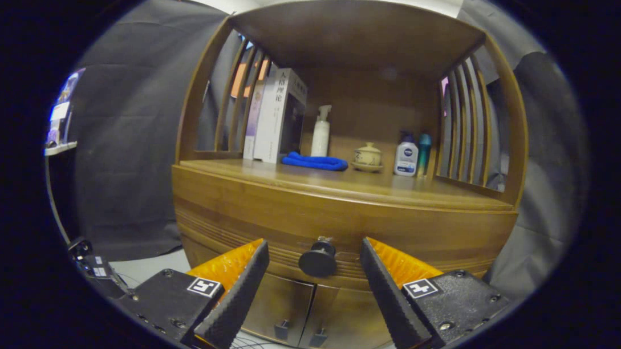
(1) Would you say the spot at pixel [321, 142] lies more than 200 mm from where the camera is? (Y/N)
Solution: Y
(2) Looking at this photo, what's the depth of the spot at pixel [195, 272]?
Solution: The estimated depth of the spot at pixel [195, 272] from the camera is 79 mm.
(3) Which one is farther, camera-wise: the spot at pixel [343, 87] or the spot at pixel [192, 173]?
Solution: For the spot at pixel [343, 87] versus the spot at pixel [192, 173], the deeper object is the spot at pixel [343, 87].
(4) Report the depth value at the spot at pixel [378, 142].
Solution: In this image, the depth of the spot at pixel [378, 142] is roughly 500 mm.
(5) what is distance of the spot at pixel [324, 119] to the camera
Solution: The spot at pixel [324, 119] has a depth from the camera of 506 mm.
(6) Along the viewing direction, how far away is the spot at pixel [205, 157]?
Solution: The spot at pixel [205, 157] lies at roughly 324 mm from the camera.
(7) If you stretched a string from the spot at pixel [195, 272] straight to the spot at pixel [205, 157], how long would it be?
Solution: The vector from the spot at pixel [195, 272] to the spot at pixel [205, 157] has a length of 302 mm.
